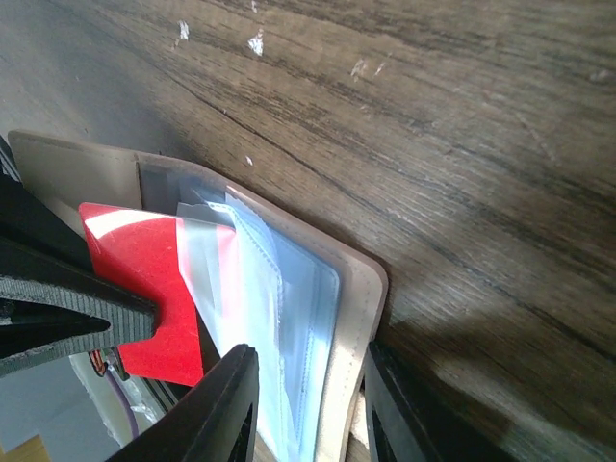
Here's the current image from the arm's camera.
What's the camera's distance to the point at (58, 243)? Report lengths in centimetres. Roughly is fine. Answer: 13 centimetres.
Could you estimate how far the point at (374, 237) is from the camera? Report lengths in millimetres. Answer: 84 millimetres.
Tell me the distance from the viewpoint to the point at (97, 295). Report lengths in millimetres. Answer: 126 millimetres.
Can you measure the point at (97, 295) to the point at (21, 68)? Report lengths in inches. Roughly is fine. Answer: 9 inches.
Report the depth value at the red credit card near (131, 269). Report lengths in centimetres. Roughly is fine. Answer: 13 centimetres.
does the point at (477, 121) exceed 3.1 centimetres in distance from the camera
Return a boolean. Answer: True
